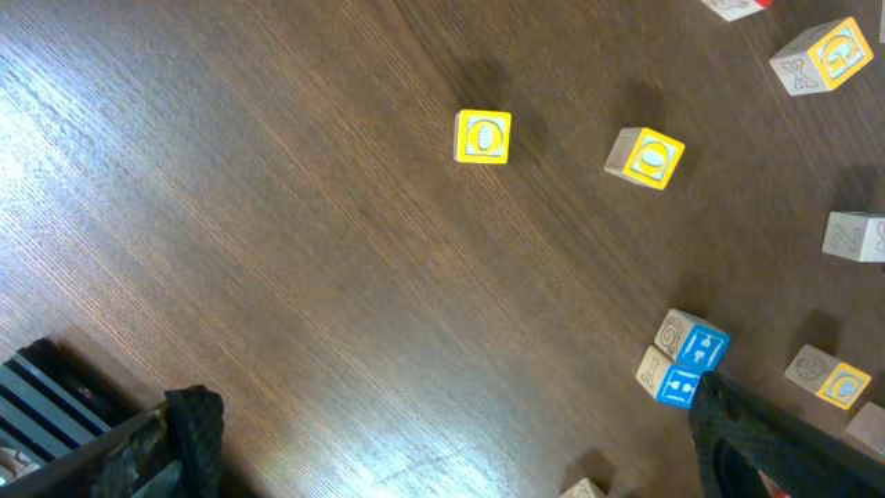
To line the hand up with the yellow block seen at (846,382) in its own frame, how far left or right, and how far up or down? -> right by 29.4 centimeters; down by 15.6 centimeters
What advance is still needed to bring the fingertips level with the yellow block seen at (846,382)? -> 17.8 centimeters
